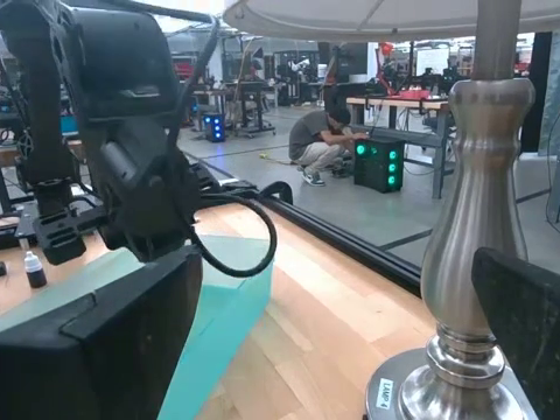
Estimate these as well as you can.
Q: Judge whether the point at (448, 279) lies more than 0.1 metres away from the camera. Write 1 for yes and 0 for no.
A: 1
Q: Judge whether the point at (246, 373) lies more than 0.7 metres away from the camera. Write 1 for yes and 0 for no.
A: 0
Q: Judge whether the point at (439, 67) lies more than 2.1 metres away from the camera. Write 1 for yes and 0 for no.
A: 1
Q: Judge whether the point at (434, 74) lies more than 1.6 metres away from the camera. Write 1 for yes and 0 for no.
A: 1
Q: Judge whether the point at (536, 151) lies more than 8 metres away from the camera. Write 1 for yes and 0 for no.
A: 0
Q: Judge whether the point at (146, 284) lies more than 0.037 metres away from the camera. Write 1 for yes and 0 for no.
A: 1
